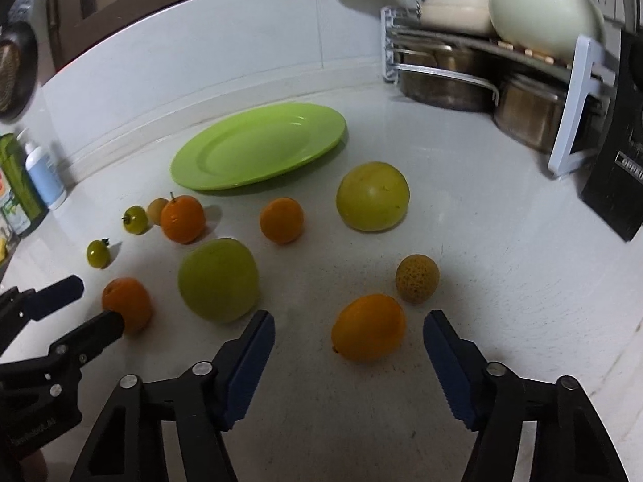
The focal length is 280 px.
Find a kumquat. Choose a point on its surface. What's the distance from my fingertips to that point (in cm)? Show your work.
Where the fingertips would meet: at (351, 315), depth ≈ 12.9 cm
Kumquat: at (368, 327), depth ≈ 12.1 cm
Ahead = object depth - fingertip depth = 12.1 - 12.9 = -0.8 cm
Right of the fingertips ≈ 0.8 cm
Down from the fingertips ≈ 0.3 cm
Total distance = √(ahead² + right² + down²) = √((-0.8)² + 0.8² + 0.3²) = 1.2 cm
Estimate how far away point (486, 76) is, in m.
0.332
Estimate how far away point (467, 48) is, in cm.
29.9
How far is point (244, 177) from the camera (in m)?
0.240
